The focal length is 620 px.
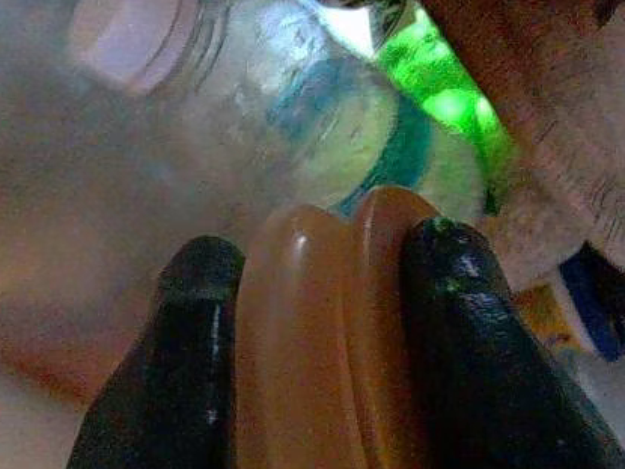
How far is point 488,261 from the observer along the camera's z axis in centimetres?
8.4

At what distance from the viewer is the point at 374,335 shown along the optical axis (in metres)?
0.07

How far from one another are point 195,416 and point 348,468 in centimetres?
1.7

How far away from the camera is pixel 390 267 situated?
83mm

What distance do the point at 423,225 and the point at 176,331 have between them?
0.126ft

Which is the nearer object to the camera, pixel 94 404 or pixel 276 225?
pixel 94 404

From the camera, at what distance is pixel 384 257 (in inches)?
3.30

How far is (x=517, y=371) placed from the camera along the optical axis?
0.06m

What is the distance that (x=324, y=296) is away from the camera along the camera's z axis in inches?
3.01

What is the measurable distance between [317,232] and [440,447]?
0.03m

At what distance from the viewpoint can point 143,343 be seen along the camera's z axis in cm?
6.9

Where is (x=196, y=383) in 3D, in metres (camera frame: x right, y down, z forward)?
(-0.012, 0.016, 0.063)

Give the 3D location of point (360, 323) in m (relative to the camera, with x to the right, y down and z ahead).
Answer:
(0.006, 0.011, 0.073)

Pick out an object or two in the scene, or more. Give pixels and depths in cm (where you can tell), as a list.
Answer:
- tan container (320, 394): 6.8 cm
- pink cap (130, 17)

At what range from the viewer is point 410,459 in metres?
0.07

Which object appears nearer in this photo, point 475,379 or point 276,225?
point 475,379
